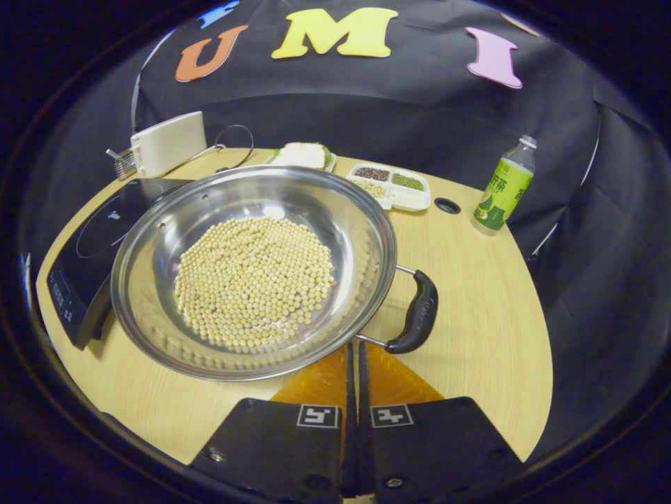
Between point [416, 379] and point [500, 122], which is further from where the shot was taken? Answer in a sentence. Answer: Of point [500, 122] and point [416, 379], the more distant from the viewpoint is point [500, 122].
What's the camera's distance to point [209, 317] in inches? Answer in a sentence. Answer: The distance between the lens and point [209, 317] is 6.8 inches.
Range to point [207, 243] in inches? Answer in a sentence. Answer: Point [207, 243] appears at a camera distance of 8.9 inches.
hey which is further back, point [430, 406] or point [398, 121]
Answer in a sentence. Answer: Out of point [430, 406] and point [398, 121], the one further from the camera is point [398, 121].
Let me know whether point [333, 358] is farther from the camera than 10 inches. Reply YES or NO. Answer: NO
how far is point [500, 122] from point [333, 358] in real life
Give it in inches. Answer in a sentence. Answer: From point [333, 358] to point [500, 122] it is 29.2 inches.
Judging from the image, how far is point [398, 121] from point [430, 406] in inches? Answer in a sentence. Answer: The segment joining point [398, 121] and point [430, 406] has a length of 26.8 inches.
